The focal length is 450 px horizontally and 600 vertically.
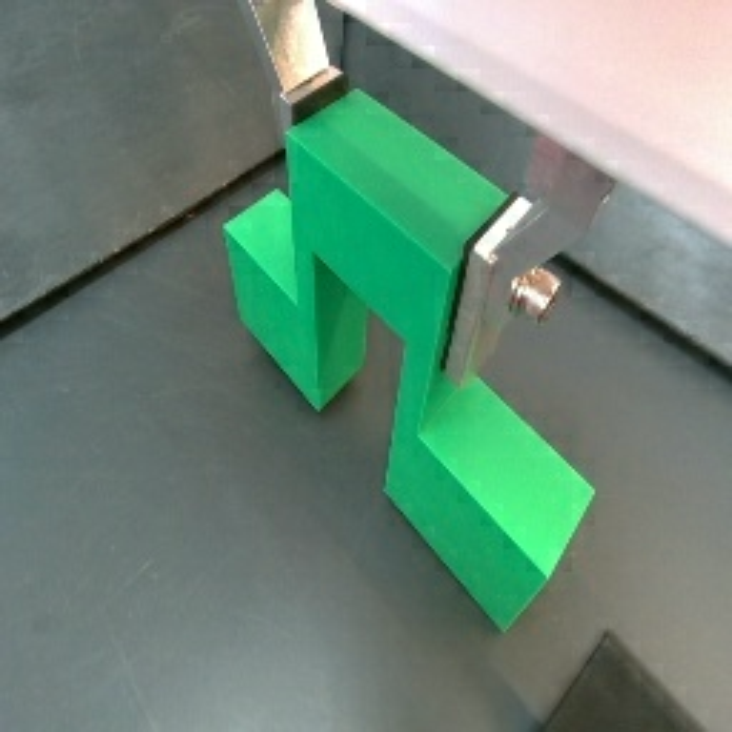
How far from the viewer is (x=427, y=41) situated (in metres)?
0.079

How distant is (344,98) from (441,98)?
6.65 inches

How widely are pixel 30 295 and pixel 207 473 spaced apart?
135 millimetres

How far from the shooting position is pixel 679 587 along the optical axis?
171 mm

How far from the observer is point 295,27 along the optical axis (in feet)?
0.461

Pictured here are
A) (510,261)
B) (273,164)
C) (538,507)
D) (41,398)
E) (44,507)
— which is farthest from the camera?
(273,164)

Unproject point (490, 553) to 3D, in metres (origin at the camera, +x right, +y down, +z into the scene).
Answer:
(0.046, 0.048, 0.155)

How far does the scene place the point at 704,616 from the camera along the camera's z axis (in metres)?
0.166

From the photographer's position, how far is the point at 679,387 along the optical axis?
219 mm

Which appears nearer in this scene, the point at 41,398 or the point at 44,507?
the point at 44,507

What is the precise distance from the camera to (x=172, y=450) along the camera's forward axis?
20.2cm

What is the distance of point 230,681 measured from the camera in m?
0.156

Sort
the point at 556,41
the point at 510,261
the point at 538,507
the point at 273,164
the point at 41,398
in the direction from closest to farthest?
the point at 556,41, the point at 510,261, the point at 538,507, the point at 41,398, the point at 273,164

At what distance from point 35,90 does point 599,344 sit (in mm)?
319

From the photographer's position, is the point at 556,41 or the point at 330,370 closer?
the point at 556,41

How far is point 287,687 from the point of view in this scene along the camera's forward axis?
155 millimetres

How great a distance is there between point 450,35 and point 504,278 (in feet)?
0.161

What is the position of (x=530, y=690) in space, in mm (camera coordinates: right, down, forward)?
(60, 84, 154)

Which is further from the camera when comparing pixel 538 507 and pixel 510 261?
pixel 538 507

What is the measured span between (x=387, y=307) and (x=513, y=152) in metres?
0.176

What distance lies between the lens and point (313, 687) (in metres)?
0.155

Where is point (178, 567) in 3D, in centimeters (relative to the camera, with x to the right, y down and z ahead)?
(-7.0, 5.9, 17.6)
